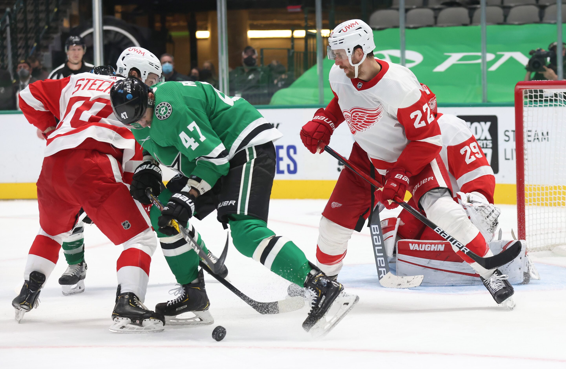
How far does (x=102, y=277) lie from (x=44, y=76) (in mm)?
8798

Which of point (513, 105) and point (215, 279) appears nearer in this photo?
point (215, 279)

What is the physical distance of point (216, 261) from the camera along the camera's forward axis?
4.82 metres

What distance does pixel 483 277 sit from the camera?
215 inches

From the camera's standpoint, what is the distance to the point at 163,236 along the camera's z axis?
486 cm

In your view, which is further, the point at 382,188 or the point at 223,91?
the point at 223,91

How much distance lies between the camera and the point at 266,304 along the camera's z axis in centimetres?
521

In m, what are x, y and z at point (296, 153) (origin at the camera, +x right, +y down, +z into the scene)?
(0.14, -0.33, 13.58)

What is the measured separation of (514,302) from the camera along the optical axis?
540 centimetres

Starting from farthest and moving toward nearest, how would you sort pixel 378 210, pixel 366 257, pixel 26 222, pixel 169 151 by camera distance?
pixel 26 222, pixel 366 257, pixel 378 210, pixel 169 151

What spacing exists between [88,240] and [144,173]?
456cm

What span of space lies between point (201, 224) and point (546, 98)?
311 cm

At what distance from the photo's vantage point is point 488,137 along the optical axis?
40.2ft

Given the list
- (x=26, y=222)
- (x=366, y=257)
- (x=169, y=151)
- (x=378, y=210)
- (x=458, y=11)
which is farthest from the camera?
(x=458, y=11)

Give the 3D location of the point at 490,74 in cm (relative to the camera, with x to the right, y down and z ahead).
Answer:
(218, -115, 1352)

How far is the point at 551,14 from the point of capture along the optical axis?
1372 centimetres

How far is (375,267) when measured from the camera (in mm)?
7316

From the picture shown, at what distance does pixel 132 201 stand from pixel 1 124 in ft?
31.4

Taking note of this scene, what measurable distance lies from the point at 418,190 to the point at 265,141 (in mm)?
974

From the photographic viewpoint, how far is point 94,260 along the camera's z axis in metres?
8.02

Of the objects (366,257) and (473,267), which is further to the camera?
(366,257)

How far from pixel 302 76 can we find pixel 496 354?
10.6 m

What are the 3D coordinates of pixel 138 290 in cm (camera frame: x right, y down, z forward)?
(-56, 41, 500)
